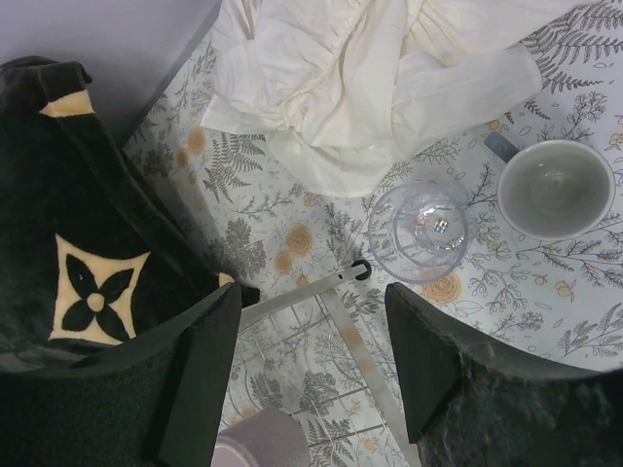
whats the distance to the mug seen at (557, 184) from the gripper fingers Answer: Roughly 11.0 in
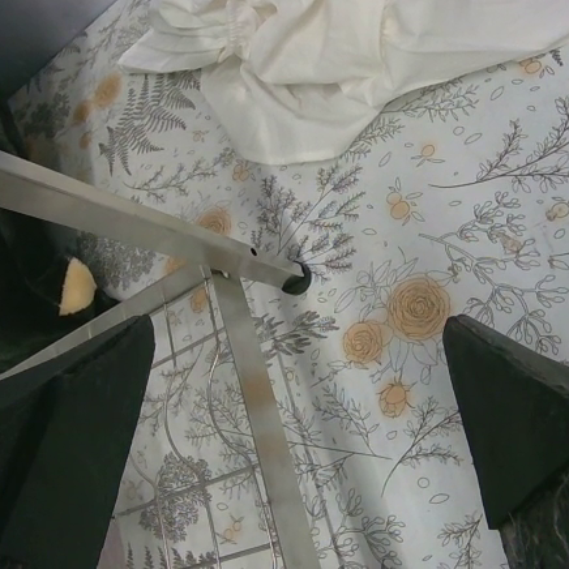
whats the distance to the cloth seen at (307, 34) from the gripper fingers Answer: Roughly 10.5 in
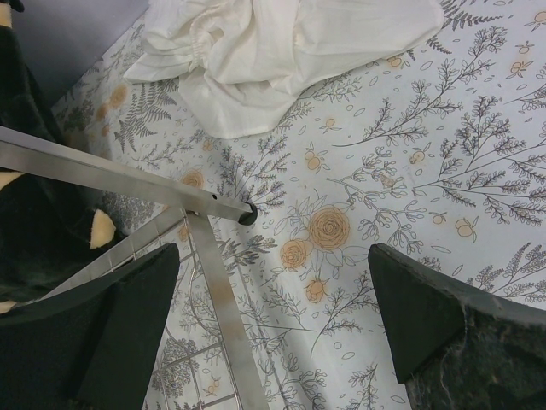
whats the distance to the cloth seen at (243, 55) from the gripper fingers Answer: Roughly 10.3 in
